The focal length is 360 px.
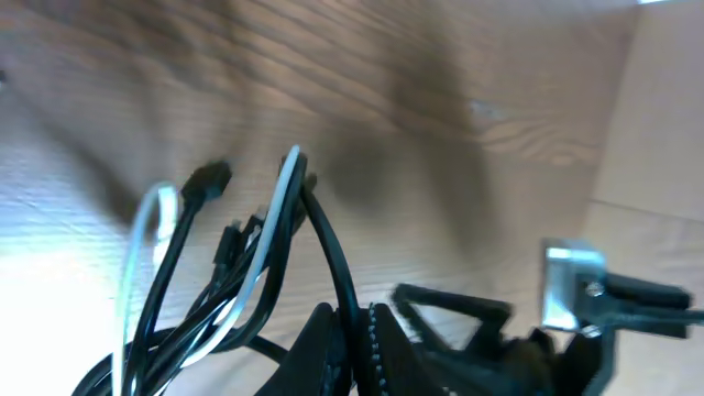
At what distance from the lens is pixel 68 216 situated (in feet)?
0.612

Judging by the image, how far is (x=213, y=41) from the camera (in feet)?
0.700

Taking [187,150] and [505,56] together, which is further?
[505,56]

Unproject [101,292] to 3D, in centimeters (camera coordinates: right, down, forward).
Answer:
(-14.6, 5.4, 20.4)

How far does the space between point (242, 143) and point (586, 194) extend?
76.3cm

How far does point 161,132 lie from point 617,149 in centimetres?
85.4

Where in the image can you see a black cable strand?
(334, 270)

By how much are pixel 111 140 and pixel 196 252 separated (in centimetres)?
8.5

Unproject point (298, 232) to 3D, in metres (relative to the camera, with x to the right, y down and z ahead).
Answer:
(-0.045, 0.027, 0.287)

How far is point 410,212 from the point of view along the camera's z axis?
37.3 cm

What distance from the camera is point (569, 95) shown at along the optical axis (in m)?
0.577

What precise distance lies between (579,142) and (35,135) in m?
0.749

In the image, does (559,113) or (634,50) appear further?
(634,50)

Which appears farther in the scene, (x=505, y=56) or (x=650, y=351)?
(x=650, y=351)

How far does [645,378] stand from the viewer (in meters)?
0.703

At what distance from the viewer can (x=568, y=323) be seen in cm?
16.6

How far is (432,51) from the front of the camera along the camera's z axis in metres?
0.342

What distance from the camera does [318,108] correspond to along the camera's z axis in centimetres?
27.2
